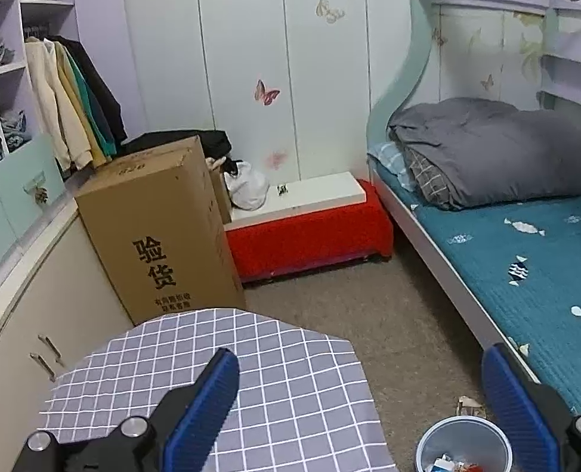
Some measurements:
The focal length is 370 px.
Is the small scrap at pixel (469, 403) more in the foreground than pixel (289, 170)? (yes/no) Yes
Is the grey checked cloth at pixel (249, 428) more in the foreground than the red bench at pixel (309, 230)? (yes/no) Yes
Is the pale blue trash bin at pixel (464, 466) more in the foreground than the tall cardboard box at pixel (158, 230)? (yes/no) Yes
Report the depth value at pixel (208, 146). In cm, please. 156.4 centimetres
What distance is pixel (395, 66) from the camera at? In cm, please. 165.8 centimetres
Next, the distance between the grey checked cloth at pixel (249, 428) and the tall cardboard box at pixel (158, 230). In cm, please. 89.8 centimetres
